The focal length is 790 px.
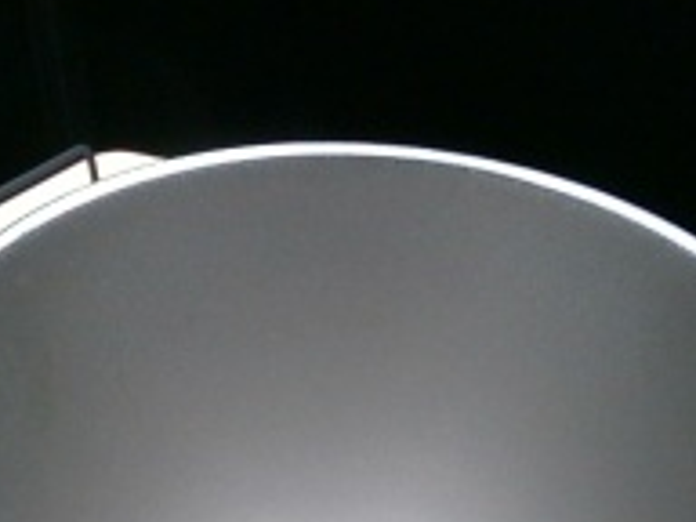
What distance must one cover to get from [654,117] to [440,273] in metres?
0.734

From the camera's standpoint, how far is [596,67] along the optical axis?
0.795 metres

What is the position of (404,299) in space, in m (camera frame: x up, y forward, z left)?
(-0.006, 0.116, -0.008)

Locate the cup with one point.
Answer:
[382,429]

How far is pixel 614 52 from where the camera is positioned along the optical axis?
78.2 centimetres

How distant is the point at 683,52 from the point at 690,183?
120 millimetres

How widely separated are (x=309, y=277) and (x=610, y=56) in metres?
0.740

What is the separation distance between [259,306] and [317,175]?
0.066ft

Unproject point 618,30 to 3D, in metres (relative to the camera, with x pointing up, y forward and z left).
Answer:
(0.210, 0.772, -0.245)

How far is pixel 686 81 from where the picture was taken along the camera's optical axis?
0.756 meters

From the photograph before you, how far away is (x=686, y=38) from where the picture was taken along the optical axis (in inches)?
29.28

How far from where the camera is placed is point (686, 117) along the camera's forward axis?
767 millimetres

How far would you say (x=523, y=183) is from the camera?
105 mm

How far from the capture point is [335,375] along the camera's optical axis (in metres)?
0.120

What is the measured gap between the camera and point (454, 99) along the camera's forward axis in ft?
2.938
